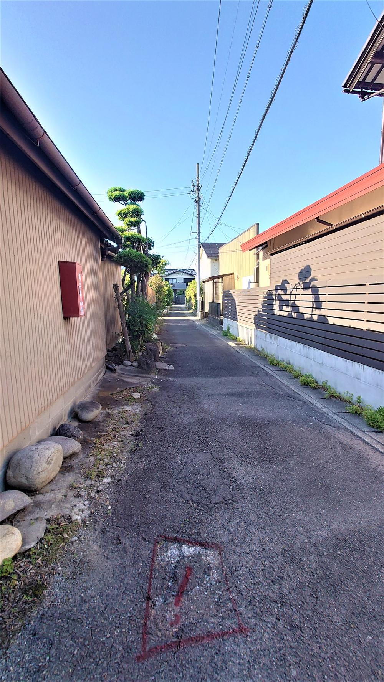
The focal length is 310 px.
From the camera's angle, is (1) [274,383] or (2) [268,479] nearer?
(2) [268,479]

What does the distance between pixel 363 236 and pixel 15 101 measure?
4.11 metres

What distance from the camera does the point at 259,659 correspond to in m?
1.39

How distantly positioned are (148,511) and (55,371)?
196cm

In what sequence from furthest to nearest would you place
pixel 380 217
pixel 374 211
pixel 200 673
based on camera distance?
pixel 374 211 > pixel 380 217 > pixel 200 673

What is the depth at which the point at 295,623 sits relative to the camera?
1545 mm

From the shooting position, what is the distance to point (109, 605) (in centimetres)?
163

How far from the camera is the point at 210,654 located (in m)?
1.41

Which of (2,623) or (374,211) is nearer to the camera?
(2,623)

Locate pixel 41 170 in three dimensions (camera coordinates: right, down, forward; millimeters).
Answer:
(-1549, -1748, 3154)

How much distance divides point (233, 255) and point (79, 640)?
54.9 feet

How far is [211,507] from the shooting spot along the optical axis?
2424mm

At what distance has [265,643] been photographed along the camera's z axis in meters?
1.46

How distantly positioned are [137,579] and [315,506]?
1.46 metres

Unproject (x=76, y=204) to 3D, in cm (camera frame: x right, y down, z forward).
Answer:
(-157, -186, 419)

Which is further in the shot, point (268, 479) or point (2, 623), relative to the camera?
point (268, 479)

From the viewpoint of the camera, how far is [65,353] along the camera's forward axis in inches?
156

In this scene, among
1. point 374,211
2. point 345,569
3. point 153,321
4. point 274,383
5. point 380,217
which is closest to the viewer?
point 345,569

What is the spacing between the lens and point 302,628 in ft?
4.99

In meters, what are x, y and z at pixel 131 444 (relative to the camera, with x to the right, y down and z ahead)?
(-0.68, 1.16, 3.44)

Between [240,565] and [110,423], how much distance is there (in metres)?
2.48

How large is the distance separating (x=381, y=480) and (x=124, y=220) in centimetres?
845

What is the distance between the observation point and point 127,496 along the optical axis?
8.34ft
